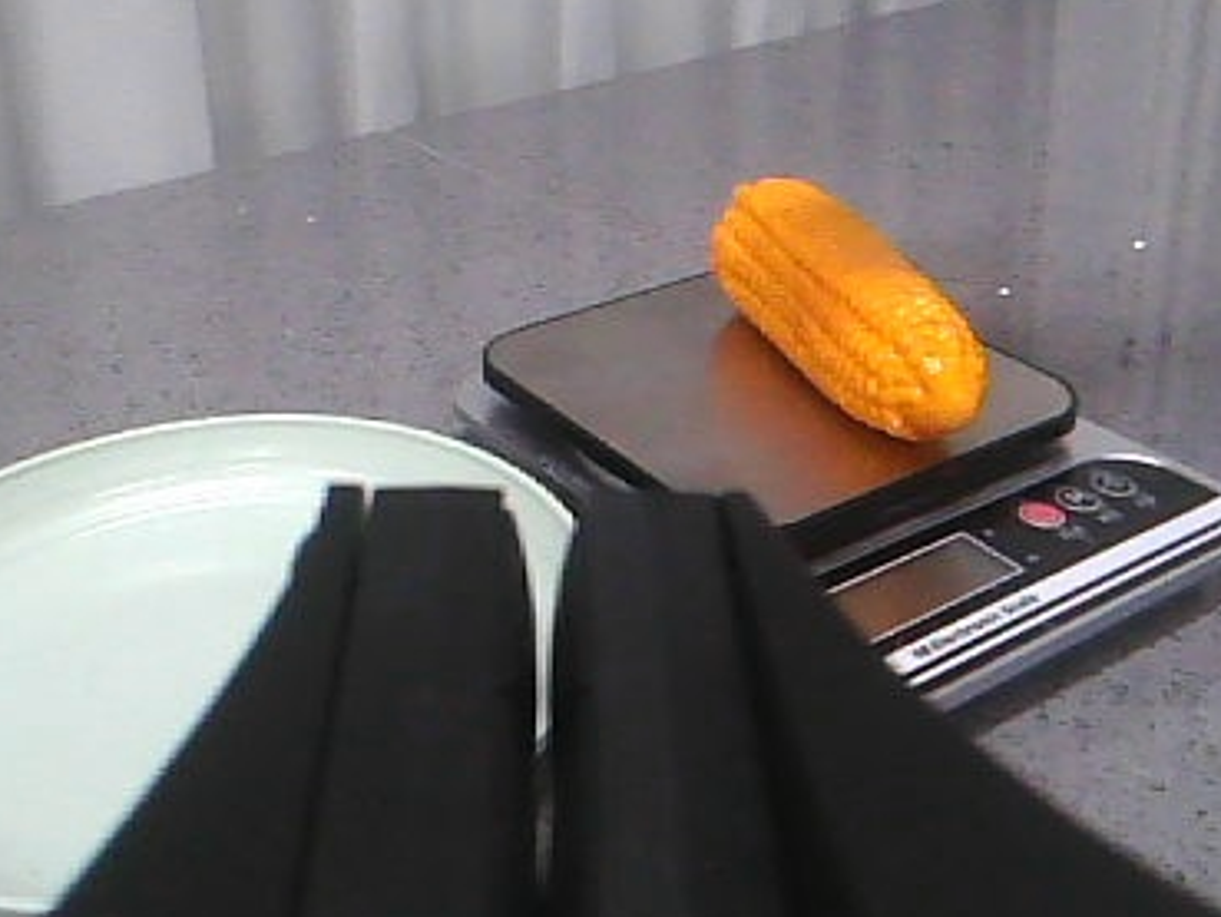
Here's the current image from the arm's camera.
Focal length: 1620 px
### What's the range from the camera to the corn? (Unit: inches) Leave out the unit.
18.2

### I need the width of the corn. (Unit: inches) Leave out the unit.
1.8

